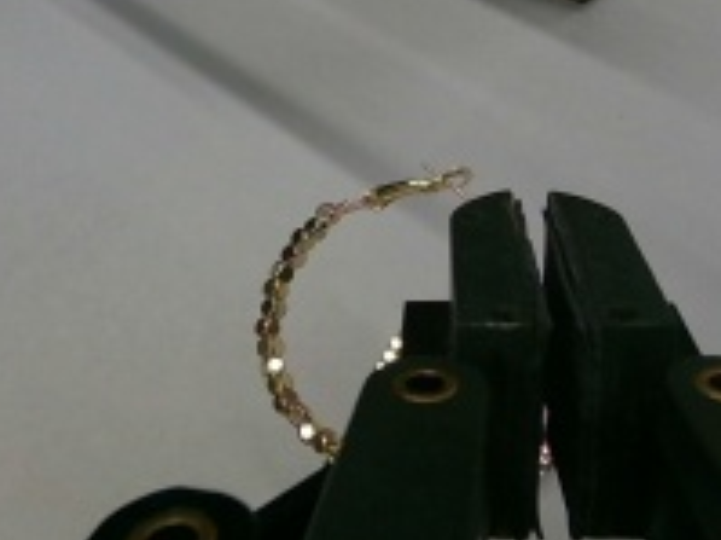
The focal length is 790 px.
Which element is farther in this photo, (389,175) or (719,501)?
(389,175)

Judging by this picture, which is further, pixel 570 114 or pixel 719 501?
pixel 570 114

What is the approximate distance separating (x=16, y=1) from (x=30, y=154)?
0.07 metres

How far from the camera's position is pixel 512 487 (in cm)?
7.9

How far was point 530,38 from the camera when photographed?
211mm

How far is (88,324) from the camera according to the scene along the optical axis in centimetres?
19.5

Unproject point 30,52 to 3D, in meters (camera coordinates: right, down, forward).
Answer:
(-0.099, -0.067, 0.248)

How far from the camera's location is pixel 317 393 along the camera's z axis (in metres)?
0.17

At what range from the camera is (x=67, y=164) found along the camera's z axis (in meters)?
0.22

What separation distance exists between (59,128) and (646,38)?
0.17 metres

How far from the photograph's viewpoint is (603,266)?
8.6 centimetres

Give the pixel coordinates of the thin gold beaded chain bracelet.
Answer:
[288, 317]

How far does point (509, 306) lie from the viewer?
0.261 ft

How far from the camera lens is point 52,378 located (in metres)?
0.19

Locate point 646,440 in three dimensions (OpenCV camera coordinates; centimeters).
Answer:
(2.9, 1.7, 7.7)

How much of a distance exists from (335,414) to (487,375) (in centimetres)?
9.7

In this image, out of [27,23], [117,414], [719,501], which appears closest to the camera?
[719,501]

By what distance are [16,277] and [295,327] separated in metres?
0.07
